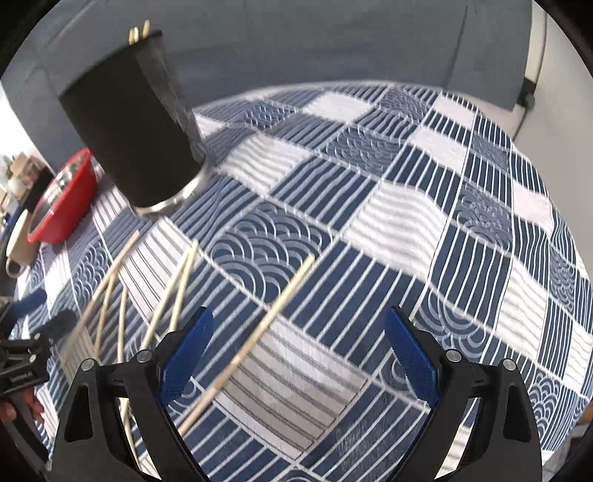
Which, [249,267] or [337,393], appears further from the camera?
[249,267]

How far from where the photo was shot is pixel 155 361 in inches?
2.51

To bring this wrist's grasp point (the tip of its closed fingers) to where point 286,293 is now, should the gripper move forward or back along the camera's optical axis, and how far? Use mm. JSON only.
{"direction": "forward", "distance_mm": 23}

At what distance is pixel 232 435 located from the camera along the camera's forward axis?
0.10 meters

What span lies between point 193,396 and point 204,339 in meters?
0.07

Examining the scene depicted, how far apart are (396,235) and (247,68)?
1.080 feet

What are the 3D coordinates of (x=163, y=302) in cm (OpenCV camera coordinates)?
(-10.4, 4.4, 15.4)

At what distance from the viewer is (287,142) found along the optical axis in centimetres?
23.6

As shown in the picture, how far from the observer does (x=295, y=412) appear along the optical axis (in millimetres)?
112

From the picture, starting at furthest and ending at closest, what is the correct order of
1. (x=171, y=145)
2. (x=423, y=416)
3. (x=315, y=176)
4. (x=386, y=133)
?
(x=386, y=133) → (x=315, y=176) → (x=171, y=145) → (x=423, y=416)

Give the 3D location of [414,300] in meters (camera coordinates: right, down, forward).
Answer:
(0.082, 0.037, 0.138)

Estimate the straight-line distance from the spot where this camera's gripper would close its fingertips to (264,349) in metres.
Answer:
0.04

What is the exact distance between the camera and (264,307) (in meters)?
0.15

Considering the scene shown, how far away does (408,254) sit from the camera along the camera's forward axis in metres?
0.16

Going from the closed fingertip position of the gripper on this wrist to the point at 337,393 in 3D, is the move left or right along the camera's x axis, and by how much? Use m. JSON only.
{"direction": "right", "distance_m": 0.024}

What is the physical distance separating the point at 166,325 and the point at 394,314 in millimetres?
155

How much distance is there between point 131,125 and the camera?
0.401 feet

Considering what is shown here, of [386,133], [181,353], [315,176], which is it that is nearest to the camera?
[181,353]

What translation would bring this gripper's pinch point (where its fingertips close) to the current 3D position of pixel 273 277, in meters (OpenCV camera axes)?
(-0.016, -0.015, 0.029)

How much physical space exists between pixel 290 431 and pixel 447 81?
550 mm

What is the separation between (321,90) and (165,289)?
13.68 inches

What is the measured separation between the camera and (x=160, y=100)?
0.13 meters

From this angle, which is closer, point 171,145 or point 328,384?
point 328,384

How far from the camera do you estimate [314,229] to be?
175mm

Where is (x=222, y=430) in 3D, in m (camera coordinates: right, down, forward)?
(-0.047, 0.119, 0.107)

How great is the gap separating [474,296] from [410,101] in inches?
11.88

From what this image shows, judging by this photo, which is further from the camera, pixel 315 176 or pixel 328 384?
pixel 315 176
